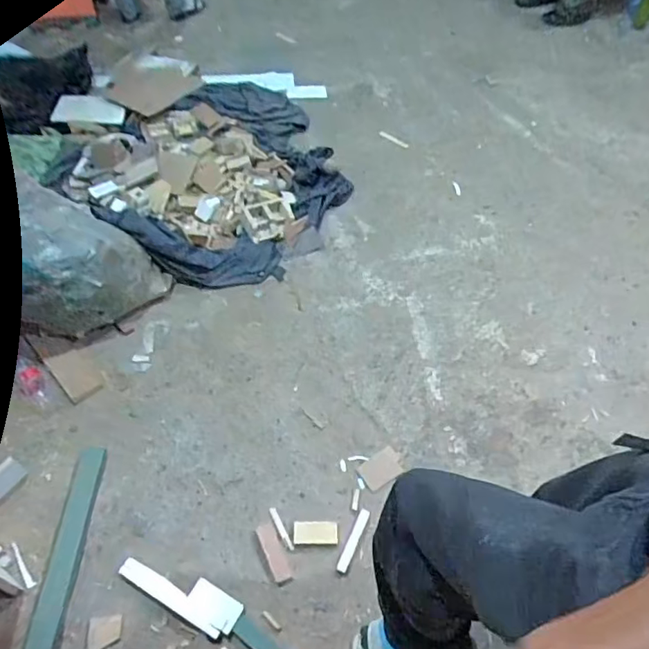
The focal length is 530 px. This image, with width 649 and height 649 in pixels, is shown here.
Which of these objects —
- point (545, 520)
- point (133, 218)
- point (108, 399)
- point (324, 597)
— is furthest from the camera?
point (133, 218)

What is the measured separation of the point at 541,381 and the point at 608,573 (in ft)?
3.76

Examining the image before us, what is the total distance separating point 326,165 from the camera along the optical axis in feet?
6.21

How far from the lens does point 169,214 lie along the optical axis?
1.69m

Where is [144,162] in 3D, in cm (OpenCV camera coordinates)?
(-60.6, -54.5, 177.9)

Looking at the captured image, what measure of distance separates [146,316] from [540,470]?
45.19 inches

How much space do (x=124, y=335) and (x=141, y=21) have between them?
63.52 inches

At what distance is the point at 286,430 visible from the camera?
1.39 m

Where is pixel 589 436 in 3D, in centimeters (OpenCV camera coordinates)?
(69.8, 29.7, 139.1)

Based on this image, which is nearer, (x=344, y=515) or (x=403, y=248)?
(x=344, y=515)

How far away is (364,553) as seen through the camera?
1198 mm

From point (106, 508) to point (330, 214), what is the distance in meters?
1.12

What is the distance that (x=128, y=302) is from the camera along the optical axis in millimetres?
1475

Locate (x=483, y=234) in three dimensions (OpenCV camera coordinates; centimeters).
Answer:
(55.3, -31.4, 183.5)

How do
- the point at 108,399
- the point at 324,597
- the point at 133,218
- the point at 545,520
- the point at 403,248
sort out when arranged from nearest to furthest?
1. the point at 545,520
2. the point at 324,597
3. the point at 108,399
4. the point at 133,218
5. the point at 403,248

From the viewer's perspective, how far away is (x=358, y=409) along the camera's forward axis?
55.98 inches

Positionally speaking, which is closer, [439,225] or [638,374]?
[638,374]

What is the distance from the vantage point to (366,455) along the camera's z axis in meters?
1.35

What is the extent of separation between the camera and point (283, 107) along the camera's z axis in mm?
2104

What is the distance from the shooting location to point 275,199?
178.0 centimetres

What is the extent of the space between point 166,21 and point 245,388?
1892 millimetres

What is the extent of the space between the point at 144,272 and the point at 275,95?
103.3 cm

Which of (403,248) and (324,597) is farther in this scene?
(403,248)
